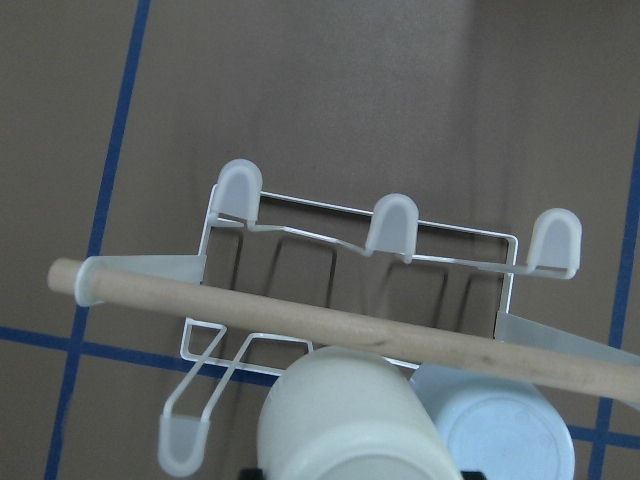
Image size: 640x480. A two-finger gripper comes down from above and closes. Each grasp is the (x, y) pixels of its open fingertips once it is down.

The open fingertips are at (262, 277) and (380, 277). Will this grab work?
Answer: No

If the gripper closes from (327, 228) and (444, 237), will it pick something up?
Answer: Yes

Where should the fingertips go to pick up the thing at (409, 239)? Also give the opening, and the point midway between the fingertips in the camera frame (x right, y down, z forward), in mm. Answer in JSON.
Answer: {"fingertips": [[343, 220], [429, 235]], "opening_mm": 42, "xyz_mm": [32, -5, 224]}

